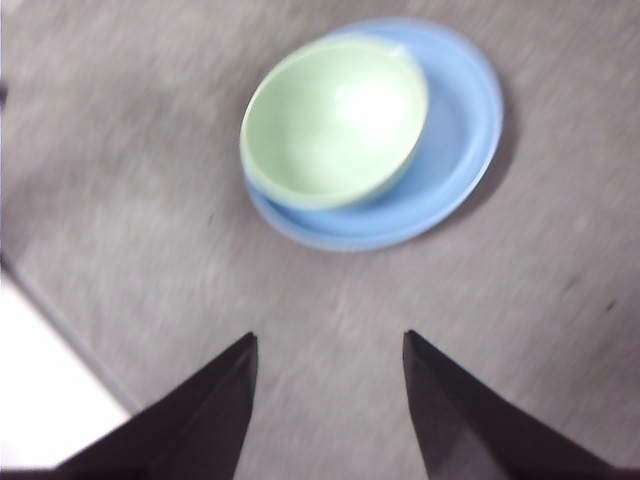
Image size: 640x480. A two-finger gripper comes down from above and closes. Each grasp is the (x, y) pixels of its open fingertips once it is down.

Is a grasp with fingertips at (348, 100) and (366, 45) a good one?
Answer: Yes

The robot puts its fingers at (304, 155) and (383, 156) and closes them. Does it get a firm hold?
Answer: No

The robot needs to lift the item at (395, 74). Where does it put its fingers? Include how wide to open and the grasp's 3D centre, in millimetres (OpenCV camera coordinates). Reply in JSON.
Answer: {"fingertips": [[249, 187], [326, 147]], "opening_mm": 69, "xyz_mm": [-32, -56, 356]}

